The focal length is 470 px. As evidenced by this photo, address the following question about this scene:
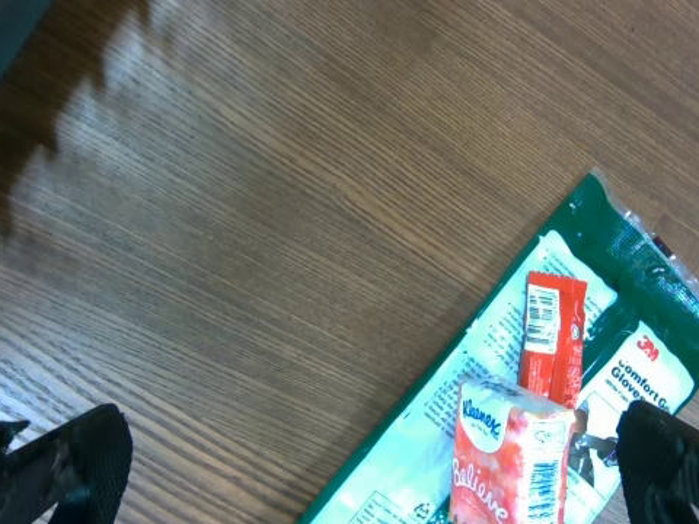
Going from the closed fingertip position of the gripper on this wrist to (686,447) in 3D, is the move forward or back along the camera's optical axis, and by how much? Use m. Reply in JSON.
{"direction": "back", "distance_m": 0.023}

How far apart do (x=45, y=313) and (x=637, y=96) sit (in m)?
0.320

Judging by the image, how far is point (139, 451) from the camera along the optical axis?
0.222 meters

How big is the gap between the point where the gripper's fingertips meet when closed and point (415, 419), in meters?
0.142

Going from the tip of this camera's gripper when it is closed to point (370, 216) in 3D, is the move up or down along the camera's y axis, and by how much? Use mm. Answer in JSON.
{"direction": "up", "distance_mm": 57}

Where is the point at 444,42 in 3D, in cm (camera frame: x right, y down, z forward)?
(4.9, -11.2, 23.8)

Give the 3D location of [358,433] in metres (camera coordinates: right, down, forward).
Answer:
(0.005, 0.085, 0.236)

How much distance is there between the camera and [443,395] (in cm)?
22.9

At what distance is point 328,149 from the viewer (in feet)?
0.756

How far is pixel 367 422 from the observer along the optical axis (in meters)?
0.236

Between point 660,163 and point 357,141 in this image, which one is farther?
point 660,163

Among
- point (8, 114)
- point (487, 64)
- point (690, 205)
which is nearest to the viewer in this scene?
point (8, 114)

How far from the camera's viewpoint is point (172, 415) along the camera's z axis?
0.732ft

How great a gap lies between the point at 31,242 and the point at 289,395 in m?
0.132

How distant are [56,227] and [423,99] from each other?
0.591 ft

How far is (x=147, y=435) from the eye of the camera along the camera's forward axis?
22.2cm

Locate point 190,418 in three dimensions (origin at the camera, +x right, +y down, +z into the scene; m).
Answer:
(-0.074, 0.073, 0.224)

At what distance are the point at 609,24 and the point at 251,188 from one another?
0.215 metres

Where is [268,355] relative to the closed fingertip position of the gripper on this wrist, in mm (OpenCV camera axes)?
(-43, 11, 133)

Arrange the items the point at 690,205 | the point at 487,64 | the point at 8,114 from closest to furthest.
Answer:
the point at 8,114 → the point at 487,64 → the point at 690,205

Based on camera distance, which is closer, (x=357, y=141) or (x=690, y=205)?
(x=357, y=141)

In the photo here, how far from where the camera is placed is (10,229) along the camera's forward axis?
211mm

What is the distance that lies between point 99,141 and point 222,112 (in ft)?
0.179

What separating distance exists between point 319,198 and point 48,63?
130 mm

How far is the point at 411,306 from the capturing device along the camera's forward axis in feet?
0.781

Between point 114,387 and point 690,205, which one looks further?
point 690,205

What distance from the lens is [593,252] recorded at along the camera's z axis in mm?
247
